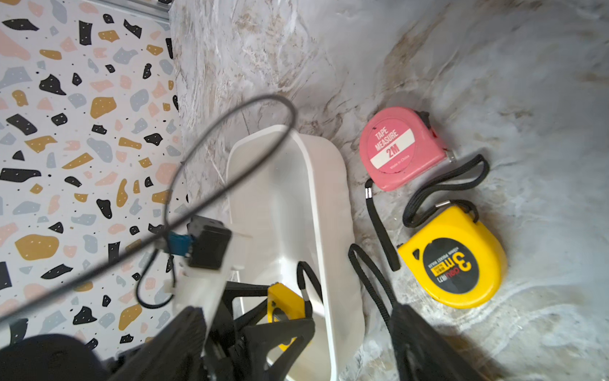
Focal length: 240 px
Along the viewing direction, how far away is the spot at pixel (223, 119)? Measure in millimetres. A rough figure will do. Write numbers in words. Four hundred forty-two millimetres.
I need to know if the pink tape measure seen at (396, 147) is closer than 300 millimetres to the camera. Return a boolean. True
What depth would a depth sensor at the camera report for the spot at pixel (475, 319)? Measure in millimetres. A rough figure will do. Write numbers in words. One hundred eighty-nine millimetres.
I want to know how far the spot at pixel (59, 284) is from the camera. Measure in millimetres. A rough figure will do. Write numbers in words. Five hundred forty-seven millimetres.
